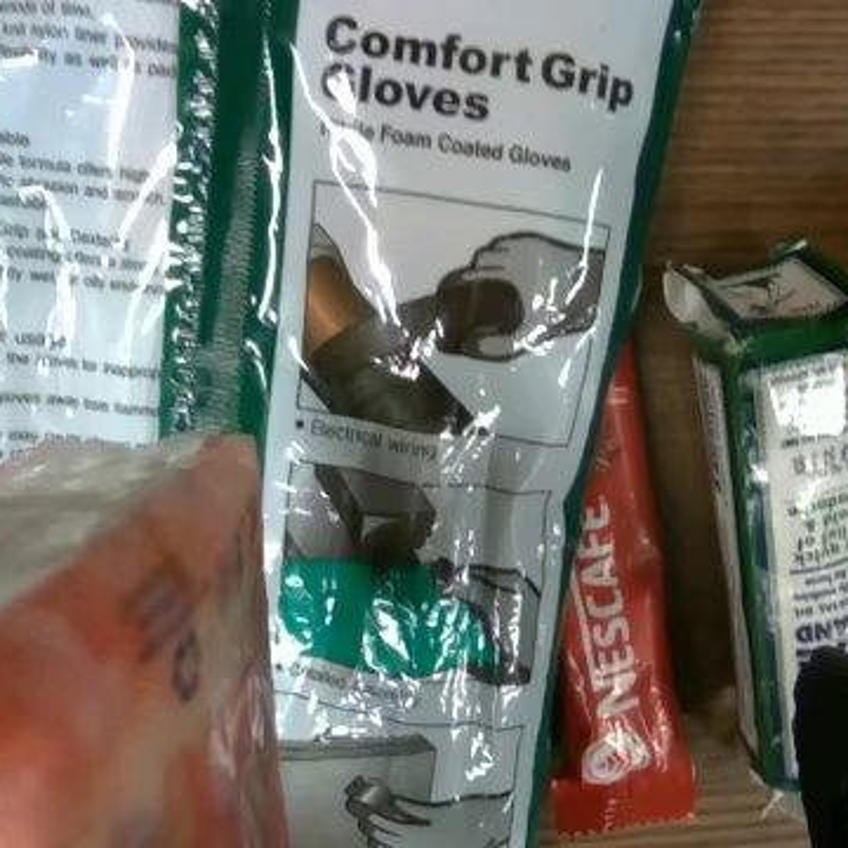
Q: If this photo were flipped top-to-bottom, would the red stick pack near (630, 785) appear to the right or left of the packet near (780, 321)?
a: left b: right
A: a: left
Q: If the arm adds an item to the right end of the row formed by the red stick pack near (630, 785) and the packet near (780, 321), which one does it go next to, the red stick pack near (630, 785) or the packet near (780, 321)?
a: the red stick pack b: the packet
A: b: the packet
